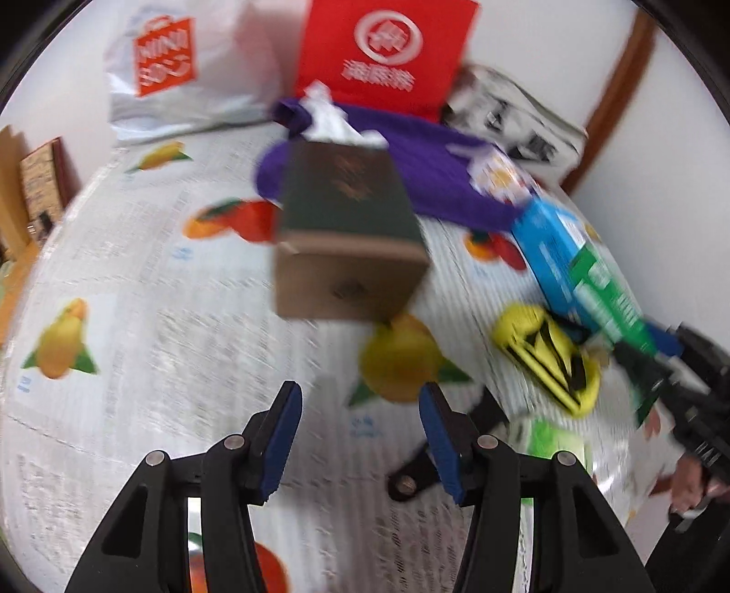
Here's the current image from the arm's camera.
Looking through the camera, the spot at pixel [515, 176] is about 27.1 cm away.
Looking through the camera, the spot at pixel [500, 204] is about 24.4 cm away.
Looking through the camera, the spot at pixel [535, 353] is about 17.0 cm away.
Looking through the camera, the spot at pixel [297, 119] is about 25.3 cm away.
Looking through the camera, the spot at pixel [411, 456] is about 13.9 cm away.
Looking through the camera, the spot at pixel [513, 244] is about 27.3 cm away.
